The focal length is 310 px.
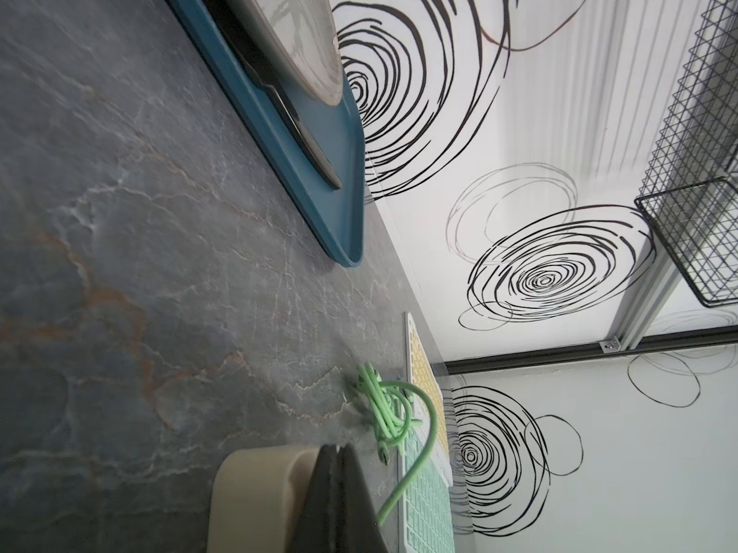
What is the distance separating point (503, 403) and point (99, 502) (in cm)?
92.3

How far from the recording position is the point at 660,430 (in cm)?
73.1

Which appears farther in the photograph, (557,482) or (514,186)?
(557,482)

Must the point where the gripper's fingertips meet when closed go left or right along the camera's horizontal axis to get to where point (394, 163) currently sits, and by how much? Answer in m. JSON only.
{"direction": "right", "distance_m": 0.042}

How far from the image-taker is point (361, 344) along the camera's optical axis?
9.76 inches

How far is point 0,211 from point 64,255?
13 mm

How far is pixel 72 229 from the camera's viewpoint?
2.65 inches

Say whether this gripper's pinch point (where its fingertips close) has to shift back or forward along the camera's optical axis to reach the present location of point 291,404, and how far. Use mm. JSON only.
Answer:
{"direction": "forward", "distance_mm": 46}

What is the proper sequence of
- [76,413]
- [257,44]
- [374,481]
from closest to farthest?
1. [76,413]
2. [257,44]
3. [374,481]

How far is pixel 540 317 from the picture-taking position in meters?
0.745

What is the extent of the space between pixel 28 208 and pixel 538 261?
66.1 centimetres

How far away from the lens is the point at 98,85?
0.081 m

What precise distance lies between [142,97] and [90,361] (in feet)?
0.261

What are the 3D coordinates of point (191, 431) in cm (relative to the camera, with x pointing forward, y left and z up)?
(8.7, 5.4, -4.4)

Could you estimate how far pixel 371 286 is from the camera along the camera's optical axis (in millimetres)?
316

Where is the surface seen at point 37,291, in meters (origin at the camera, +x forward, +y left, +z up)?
(0.059, 0.071, -0.003)

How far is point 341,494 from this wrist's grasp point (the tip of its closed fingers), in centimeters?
2.4

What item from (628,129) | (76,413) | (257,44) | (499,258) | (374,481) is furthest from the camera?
(499,258)

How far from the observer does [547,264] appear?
610 mm

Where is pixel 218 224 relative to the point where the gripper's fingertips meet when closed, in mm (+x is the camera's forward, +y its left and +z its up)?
(23, 50, 71)

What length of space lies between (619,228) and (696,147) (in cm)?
14.9

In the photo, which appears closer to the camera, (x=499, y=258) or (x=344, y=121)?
(x=344, y=121)

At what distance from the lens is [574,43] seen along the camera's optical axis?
1.124ft

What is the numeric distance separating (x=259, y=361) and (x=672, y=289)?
2.436 ft

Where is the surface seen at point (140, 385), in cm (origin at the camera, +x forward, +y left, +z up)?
(7.5, 6.1, -2.7)

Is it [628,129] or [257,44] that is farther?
[628,129]

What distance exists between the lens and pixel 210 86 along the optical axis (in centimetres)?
12.9
